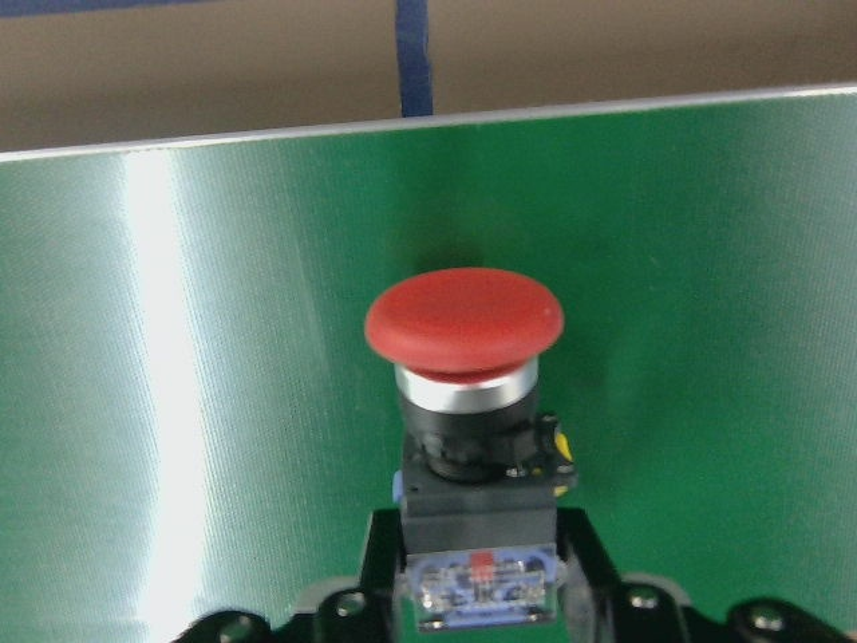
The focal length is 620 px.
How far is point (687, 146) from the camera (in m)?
0.134
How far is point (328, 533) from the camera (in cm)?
17.1
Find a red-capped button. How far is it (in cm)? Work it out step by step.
Pixel: (459, 322)
Opposite edges: (367, 338), (559, 308)
Apparent span = √((559 − 367)² + (338 − 308)²) = 194 px
Real span ≈ 3.9 cm
Depth = focal length × real span ÷ apparent span = 620 × 3.9 ÷ 194 = 12.5 cm
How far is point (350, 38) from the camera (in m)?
0.191
